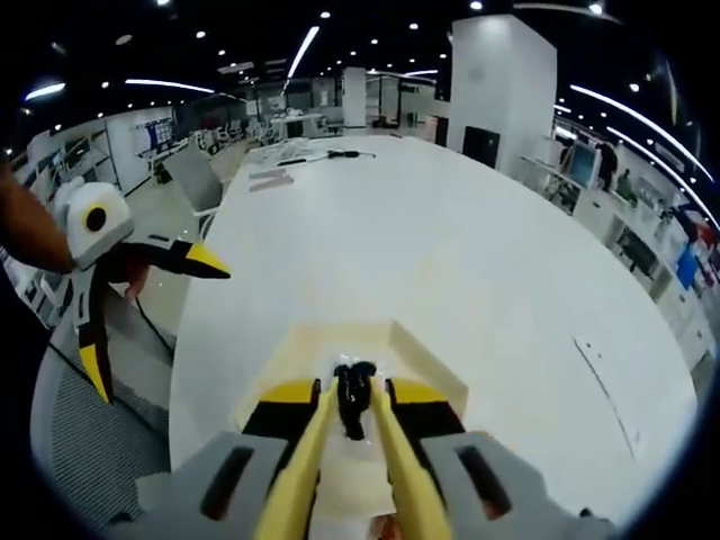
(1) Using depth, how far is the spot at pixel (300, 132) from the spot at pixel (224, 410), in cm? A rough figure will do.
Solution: 554 centimetres.
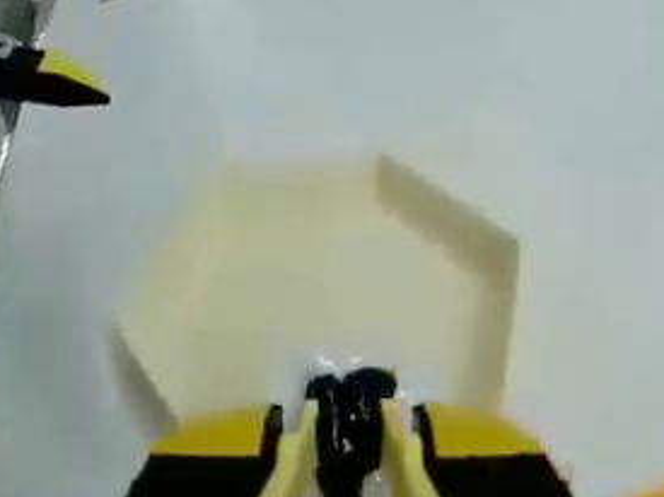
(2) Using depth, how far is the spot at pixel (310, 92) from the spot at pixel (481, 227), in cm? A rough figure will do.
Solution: 24 centimetres.
